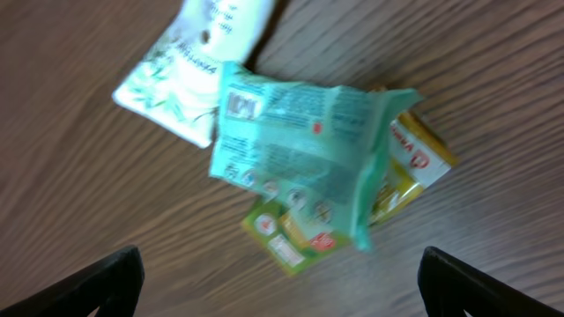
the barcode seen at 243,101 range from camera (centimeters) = 18.2
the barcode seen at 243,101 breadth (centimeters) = 1.6
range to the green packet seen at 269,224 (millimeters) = 192
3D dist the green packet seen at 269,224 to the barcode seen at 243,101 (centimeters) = 8.3
